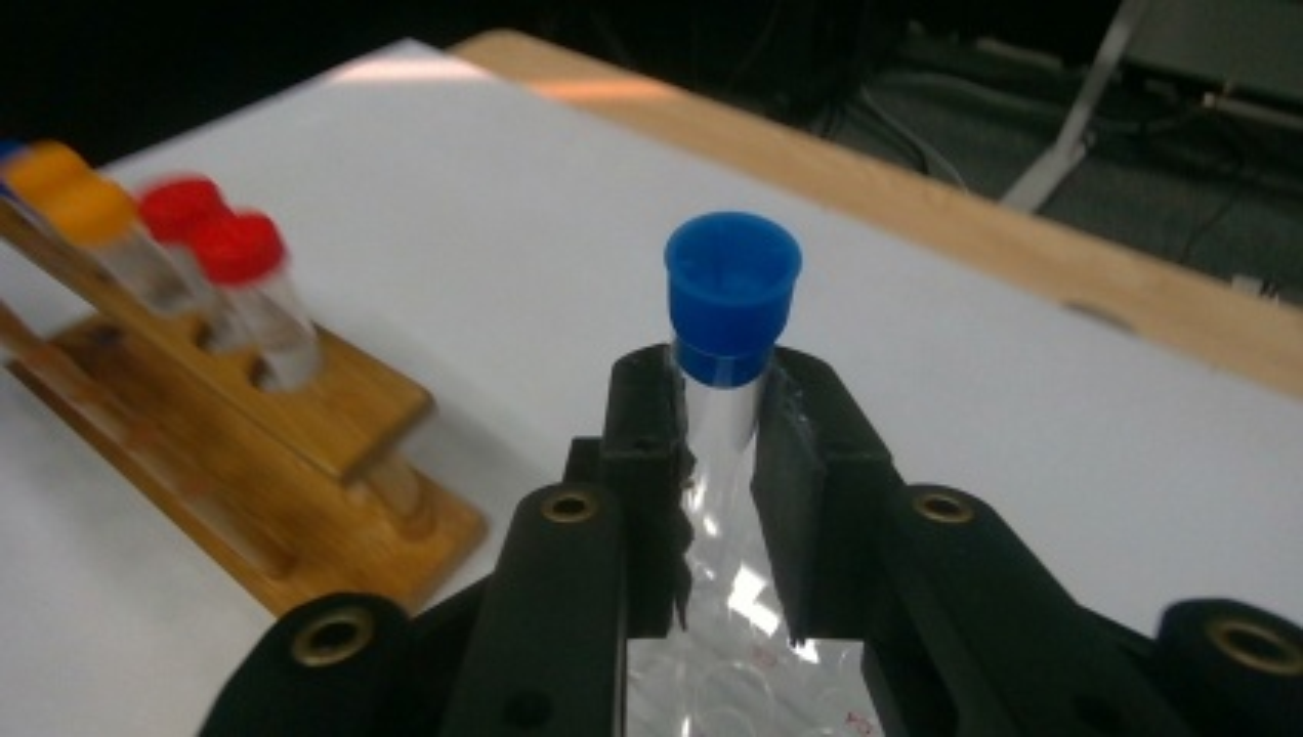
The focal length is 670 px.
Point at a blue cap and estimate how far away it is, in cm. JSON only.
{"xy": [729, 253], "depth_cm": 7.4}
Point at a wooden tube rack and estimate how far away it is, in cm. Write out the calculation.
Pixel: (275, 471)
Endpoints: (72, 250), (438, 583)
Size in the image = √((438 - 72)² + (583 - 250)²) = 495 px
Real size ≈ 18.0 cm
Distance = focal length × real size / size in the image = 670 × 18.0 / 495 = 24.4 cm
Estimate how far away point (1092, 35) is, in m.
1.751
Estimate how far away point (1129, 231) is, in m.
1.371
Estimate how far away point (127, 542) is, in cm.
25.8
